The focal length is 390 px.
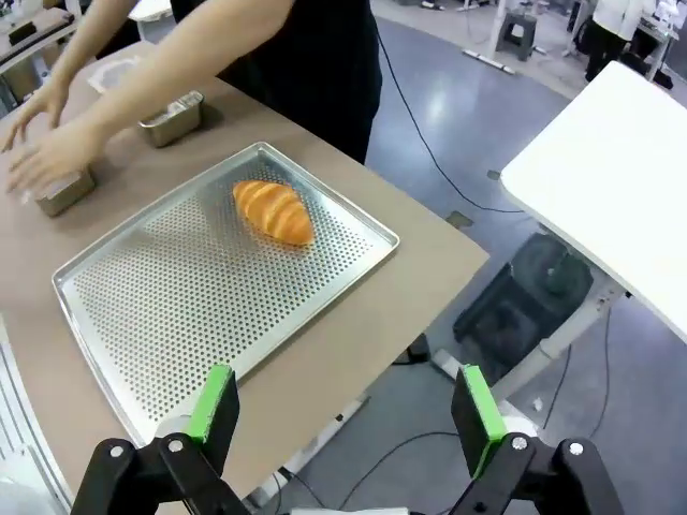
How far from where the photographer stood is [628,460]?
1093mm

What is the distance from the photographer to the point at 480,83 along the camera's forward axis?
259.7 cm

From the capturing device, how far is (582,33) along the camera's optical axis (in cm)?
252.7

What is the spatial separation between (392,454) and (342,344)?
89.3cm

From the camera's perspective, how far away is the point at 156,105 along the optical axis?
421mm

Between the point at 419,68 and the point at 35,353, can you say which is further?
the point at 419,68

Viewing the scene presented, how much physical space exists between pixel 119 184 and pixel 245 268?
30.7cm

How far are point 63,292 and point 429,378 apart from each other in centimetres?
115.7

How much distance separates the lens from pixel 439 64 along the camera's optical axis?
106.97 inches

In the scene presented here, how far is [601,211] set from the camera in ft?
1.920

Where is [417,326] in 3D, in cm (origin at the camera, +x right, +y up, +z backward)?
(8.6, -7.3, -45.1)

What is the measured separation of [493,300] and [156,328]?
3.386ft

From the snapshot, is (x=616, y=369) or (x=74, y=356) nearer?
(x=74, y=356)

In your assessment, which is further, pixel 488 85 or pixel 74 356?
pixel 488 85

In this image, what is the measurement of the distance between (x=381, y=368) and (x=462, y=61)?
312.5 centimetres

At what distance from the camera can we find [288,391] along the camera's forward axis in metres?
0.399

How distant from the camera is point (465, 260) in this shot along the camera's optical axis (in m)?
0.511

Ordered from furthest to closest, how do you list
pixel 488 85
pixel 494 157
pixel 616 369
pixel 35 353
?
pixel 488 85 > pixel 494 157 > pixel 616 369 > pixel 35 353

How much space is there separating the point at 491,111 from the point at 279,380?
251.4 centimetres

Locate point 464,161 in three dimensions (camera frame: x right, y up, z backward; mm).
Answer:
(657, 570, -2014)

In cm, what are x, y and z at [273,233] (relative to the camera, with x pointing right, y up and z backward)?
(-9.2, 4.1, -49.4)

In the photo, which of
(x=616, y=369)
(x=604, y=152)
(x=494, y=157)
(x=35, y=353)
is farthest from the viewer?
(x=494, y=157)

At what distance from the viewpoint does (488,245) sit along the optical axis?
168.9cm
